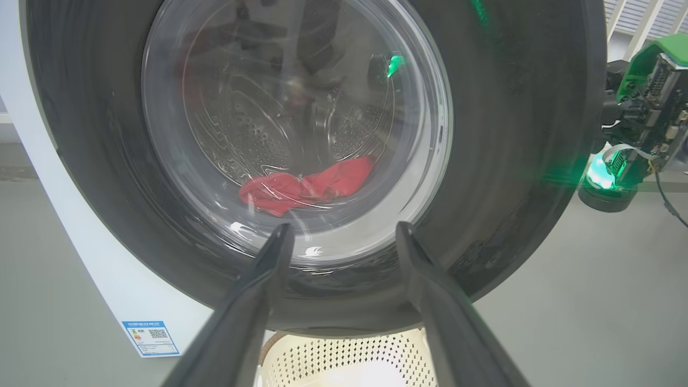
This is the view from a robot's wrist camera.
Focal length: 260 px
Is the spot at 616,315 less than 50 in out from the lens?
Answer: Yes.
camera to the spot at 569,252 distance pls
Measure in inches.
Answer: I'd say 32.8 in.
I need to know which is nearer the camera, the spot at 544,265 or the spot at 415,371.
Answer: The closer one is the spot at 415,371.
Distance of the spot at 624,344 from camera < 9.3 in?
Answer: No.
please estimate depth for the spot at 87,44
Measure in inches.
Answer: Roughly 7.9 in.
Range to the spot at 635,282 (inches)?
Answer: I'd say 28.7 in.
